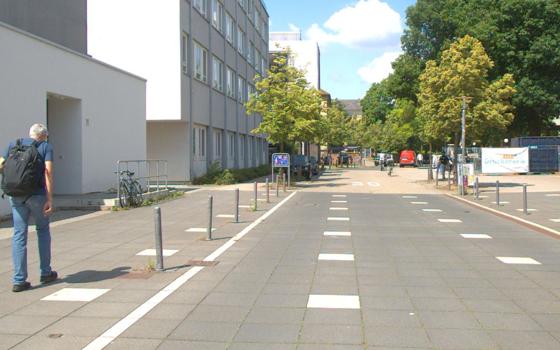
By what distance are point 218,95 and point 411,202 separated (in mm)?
20655

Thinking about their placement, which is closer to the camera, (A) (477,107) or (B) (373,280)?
(B) (373,280)

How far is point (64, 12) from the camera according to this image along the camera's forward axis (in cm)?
2139

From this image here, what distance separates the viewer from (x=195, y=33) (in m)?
32.7

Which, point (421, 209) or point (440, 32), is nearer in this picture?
point (421, 209)

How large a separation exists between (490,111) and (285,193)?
408 inches

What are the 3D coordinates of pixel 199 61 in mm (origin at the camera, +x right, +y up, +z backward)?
(-4513, 6116, -34325)

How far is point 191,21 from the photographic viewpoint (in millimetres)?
31467

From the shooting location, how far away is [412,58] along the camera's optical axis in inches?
2133

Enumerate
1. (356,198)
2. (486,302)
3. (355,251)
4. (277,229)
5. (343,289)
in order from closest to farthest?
(486,302)
(343,289)
(355,251)
(277,229)
(356,198)

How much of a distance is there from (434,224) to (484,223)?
1.47m

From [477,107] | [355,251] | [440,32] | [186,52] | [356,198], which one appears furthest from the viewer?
[440,32]

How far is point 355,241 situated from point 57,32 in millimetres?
14254

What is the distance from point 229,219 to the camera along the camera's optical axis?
49.6 feet

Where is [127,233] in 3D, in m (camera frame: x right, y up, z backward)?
(-3.02, -1.10, -12.32)

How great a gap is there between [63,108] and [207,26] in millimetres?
17613

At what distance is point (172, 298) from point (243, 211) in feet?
34.3

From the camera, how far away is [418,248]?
411 inches

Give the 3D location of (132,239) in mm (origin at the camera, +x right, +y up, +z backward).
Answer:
(-2691, -1126, -11355)

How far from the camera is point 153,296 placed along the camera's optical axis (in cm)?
690

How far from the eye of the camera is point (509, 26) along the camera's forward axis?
48561 mm

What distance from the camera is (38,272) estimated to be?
7064 mm
